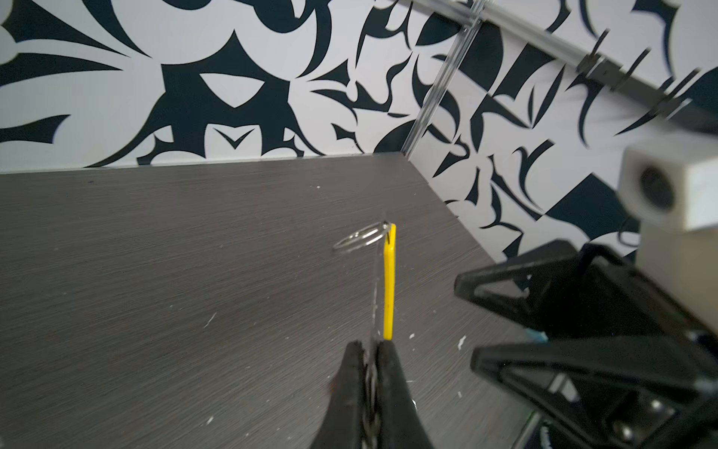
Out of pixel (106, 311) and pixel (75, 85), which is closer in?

pixel (106, 311)

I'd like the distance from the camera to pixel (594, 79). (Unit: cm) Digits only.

52.2

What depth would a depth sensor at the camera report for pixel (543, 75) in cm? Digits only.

61.3

